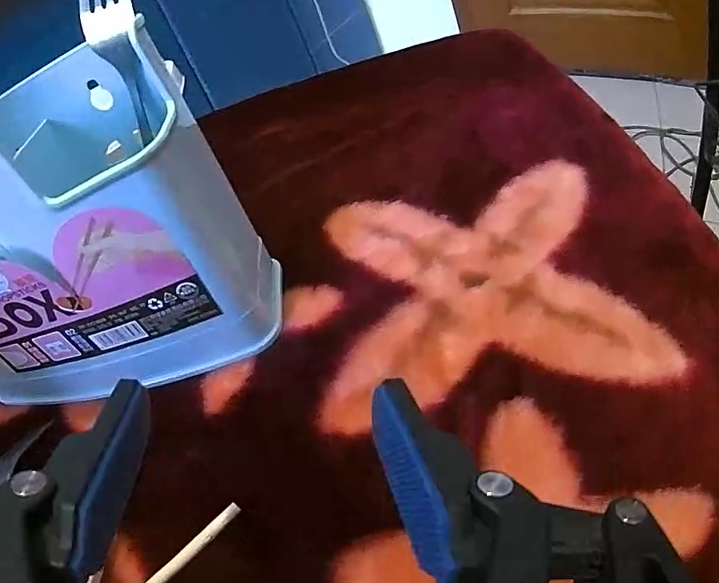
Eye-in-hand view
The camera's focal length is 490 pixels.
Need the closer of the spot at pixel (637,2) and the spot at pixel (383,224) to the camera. spot at pixel (383,224)
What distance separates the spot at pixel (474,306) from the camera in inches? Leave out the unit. 7.7
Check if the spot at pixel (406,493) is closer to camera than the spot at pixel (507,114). Yes
